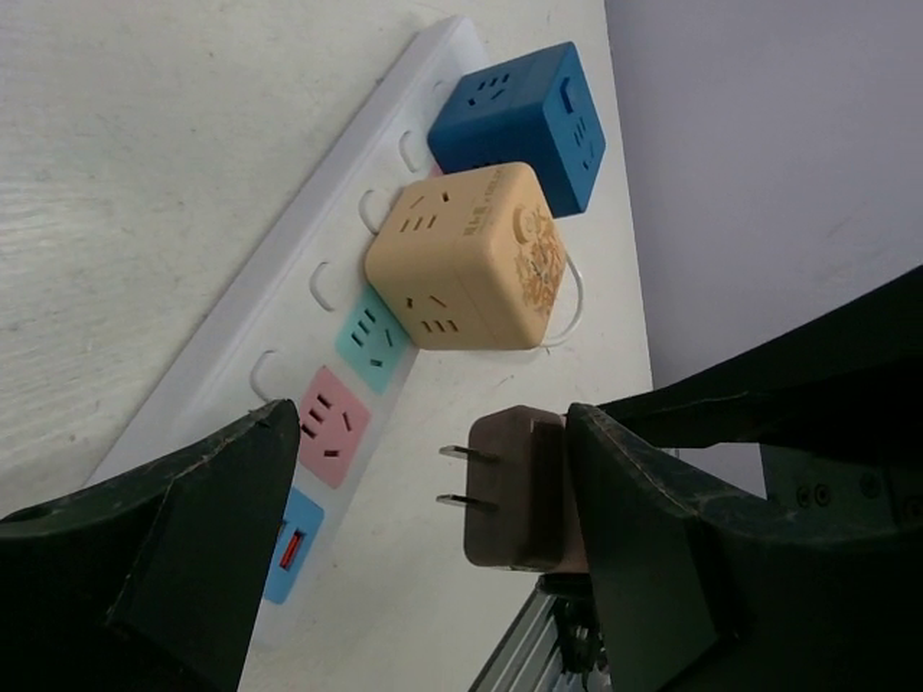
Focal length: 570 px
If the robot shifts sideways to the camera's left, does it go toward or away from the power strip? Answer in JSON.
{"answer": "toward"}
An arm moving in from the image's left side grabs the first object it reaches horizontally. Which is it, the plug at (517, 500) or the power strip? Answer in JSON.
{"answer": "the power strip"}
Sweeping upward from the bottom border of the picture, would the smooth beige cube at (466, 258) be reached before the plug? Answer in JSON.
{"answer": "no"}
